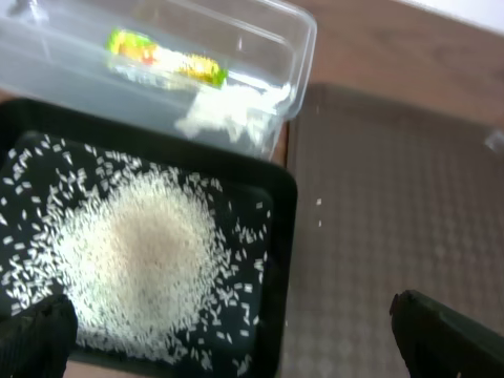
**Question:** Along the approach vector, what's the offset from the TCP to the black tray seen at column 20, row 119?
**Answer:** Around 22.7 cm forward.

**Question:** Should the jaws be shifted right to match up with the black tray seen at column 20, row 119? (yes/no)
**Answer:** no

